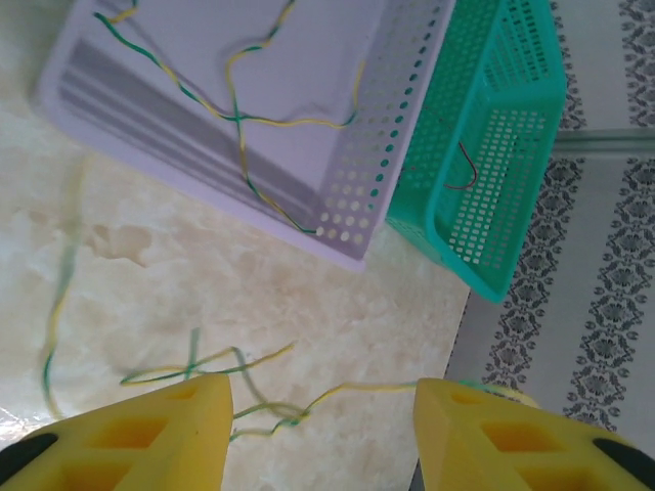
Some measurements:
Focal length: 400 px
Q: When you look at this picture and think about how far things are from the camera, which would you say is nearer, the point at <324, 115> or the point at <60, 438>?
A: the point at <60, 438>
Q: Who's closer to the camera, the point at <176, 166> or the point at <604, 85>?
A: the point at <176, 166>
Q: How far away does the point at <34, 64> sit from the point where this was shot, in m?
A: 0.226 meters
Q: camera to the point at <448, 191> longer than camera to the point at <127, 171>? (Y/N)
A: Y
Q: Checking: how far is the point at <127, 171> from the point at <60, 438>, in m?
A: 0.241 meters
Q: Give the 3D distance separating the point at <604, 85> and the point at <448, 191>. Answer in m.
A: 0.301 meters
